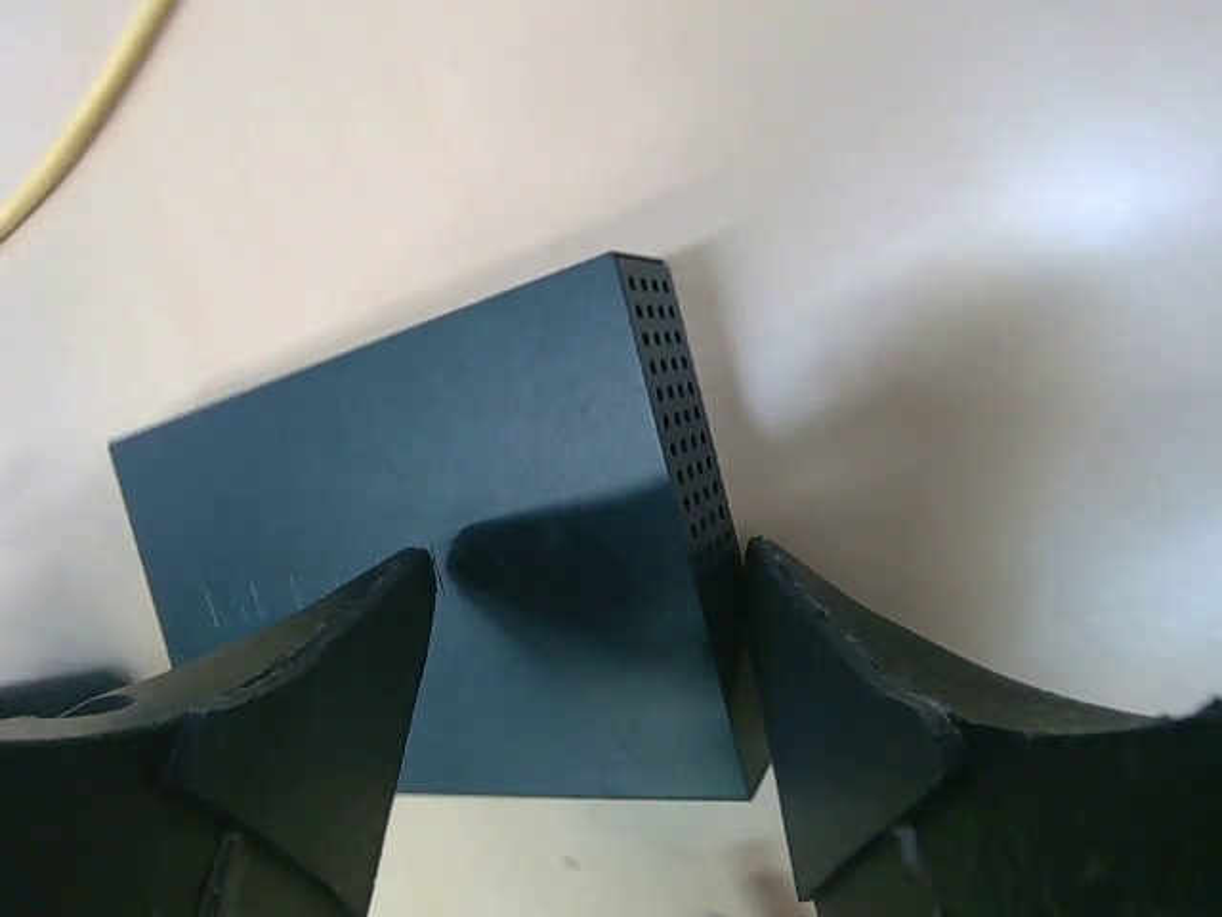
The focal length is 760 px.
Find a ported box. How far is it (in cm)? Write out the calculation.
Location: (524, 438)
Opposite edges: (385, 338), (499, 794)
Size in the image = sqrt((499 - 385)^2 + (794 - 338)^2) = 470 px
Real size ≈ 9.3 cm
Distance from the camera = focal length * real size / size in the image = 760 * 9.3 / 470 = 15.0 cm
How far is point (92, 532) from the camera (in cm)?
26.4
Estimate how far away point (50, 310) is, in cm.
25.2
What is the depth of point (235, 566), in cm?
18.1
